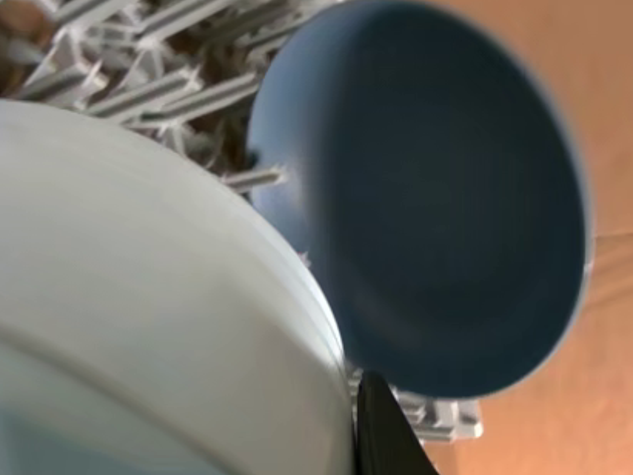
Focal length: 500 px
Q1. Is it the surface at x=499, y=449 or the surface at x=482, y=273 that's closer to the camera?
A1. surface at x=482, y=273

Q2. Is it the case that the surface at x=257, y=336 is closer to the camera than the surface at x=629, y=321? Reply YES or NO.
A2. YES

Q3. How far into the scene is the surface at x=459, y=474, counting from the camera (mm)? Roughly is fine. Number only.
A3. 710

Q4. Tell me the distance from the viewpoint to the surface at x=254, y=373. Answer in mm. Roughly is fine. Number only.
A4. 67

